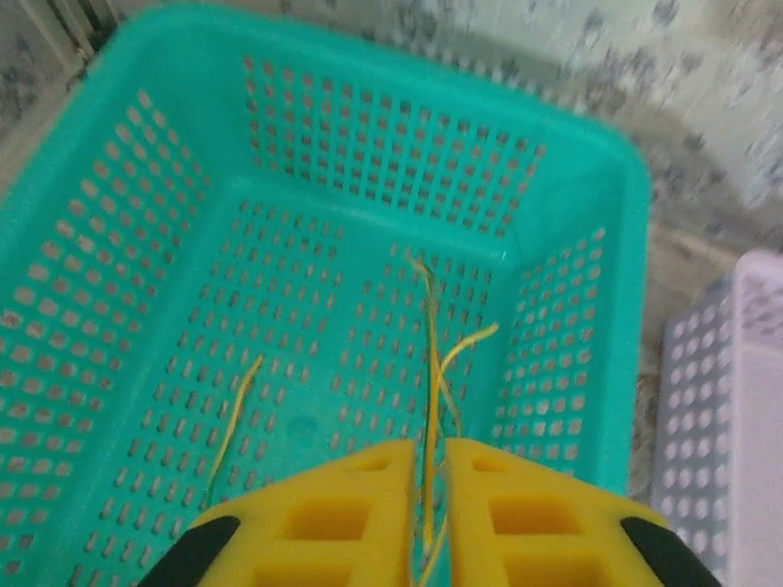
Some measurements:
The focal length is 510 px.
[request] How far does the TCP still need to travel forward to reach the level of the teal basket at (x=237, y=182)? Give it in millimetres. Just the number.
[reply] 249
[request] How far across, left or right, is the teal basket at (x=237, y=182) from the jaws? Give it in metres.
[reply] left: 0.12
